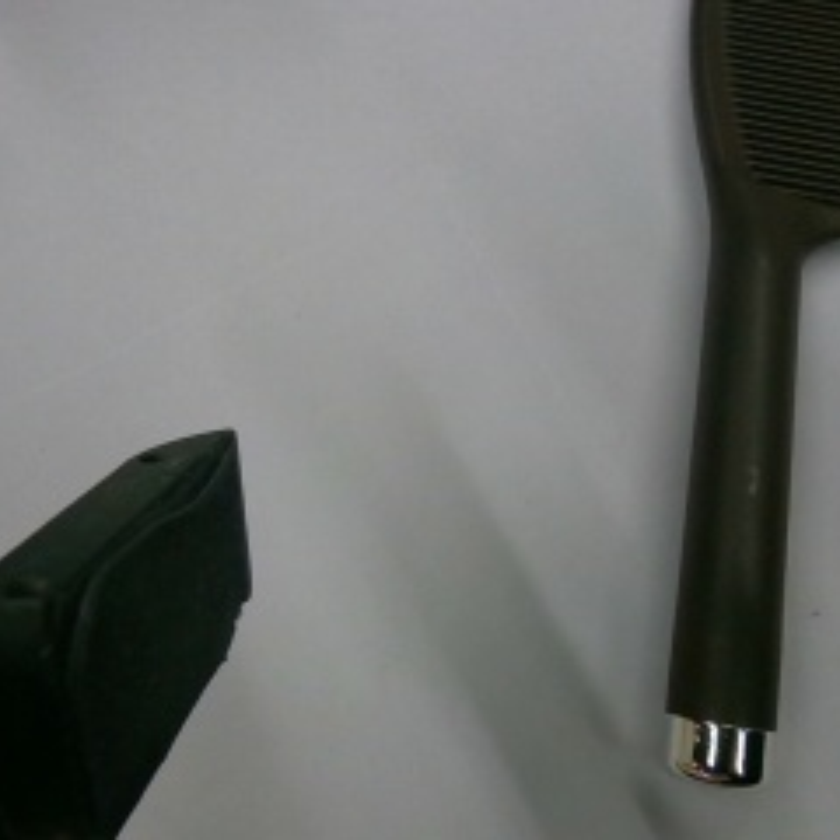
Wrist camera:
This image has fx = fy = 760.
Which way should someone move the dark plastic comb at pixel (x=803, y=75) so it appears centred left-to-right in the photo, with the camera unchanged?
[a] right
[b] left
[b]

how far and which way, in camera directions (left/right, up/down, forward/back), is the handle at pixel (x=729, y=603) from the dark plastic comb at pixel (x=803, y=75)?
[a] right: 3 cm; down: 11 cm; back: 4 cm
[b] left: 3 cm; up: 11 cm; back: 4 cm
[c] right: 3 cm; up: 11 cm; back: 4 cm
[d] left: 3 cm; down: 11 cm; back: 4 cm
[d]

